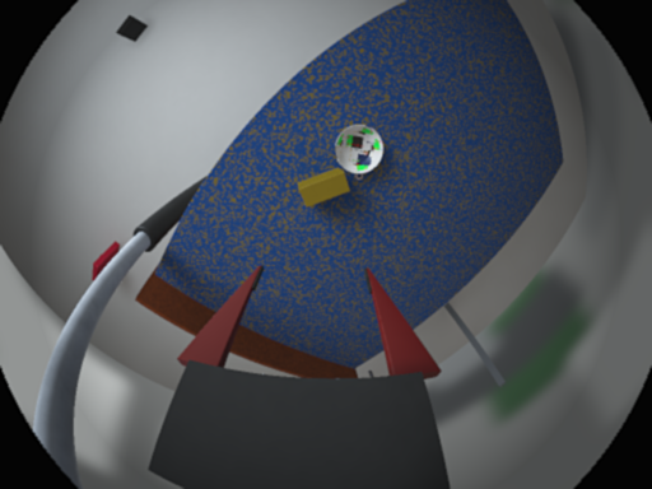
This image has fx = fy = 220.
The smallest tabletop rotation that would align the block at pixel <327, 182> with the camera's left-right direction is 19°.
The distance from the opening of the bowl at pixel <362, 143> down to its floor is 1 inch.
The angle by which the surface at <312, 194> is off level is 0°.
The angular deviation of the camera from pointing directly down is 31°.
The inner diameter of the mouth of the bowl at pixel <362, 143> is 5 inches.
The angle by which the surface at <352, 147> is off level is 0°.
